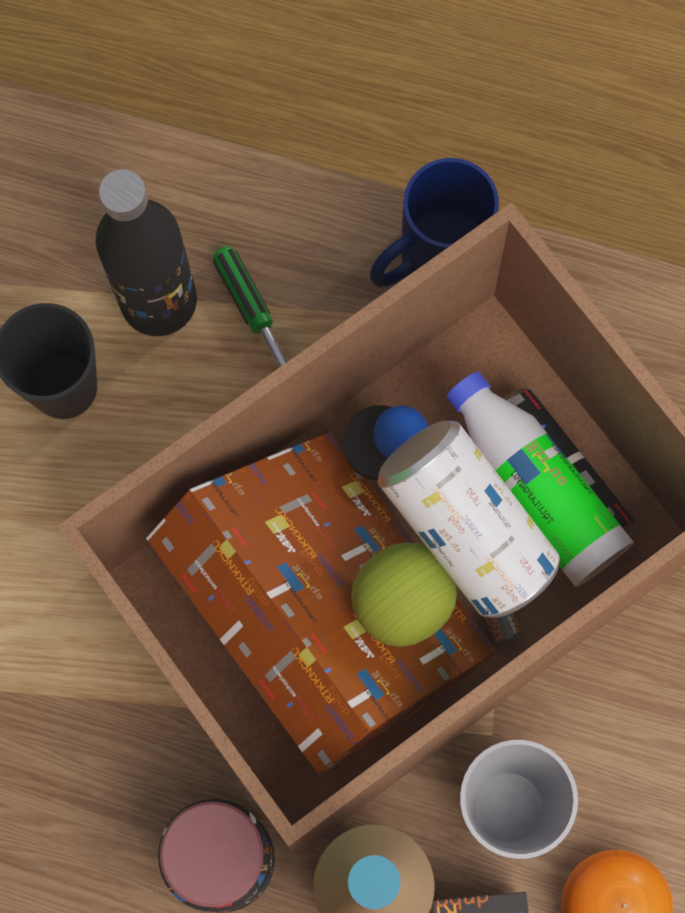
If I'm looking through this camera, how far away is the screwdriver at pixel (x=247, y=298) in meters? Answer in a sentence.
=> I'd estimate 1.51 m.
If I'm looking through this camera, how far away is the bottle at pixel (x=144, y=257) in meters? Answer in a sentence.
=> The bottle at pixel (x=144, y=257) sits about 1.37 m away.
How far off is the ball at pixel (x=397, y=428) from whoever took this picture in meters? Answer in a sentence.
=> I'd say 1.39 m.
